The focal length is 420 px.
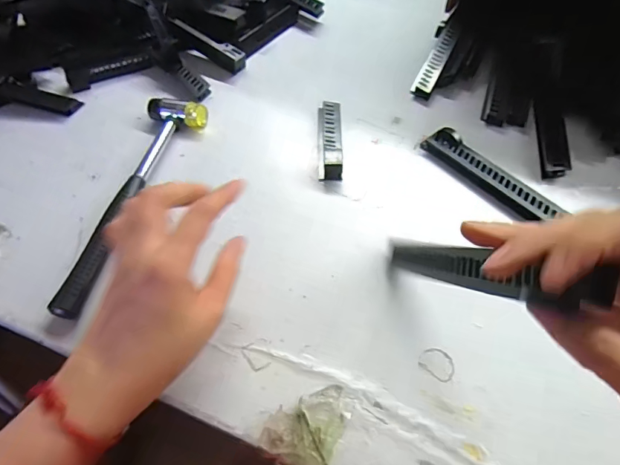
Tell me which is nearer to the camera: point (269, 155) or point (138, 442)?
point (269, 155)

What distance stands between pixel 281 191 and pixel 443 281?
0.16m

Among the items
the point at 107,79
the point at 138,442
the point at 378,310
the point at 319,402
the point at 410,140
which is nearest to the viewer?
the point at 319,402

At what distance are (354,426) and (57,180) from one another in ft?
1.15

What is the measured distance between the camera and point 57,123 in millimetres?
446

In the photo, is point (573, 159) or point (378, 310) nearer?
point (378, 310)

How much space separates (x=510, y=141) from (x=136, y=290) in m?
0.37

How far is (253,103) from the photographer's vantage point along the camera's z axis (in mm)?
460

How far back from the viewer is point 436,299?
328 mm

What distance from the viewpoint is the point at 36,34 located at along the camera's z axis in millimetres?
501

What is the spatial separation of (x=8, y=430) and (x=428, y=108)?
1.448 feet

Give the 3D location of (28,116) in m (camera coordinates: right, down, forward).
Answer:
(-0.307, -0.127, 0.454)

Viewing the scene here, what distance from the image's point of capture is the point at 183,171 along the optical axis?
16.02 inches

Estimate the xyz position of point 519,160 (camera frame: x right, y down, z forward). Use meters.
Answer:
(0.201, -0.069, 0.399)

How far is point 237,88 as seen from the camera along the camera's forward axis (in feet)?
1.54

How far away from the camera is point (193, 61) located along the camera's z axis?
47.5cm

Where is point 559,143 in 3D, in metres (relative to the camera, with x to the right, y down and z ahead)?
(0.238, -0.085, 0.398)

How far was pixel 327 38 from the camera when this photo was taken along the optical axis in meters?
0.52

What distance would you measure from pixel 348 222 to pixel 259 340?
0.13 m

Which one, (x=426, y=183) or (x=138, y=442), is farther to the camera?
(x=138, y=442)

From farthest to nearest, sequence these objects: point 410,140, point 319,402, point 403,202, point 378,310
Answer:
point 410,140
point 403,202
point 378,310
point 319,402

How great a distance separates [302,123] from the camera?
44.3 cm
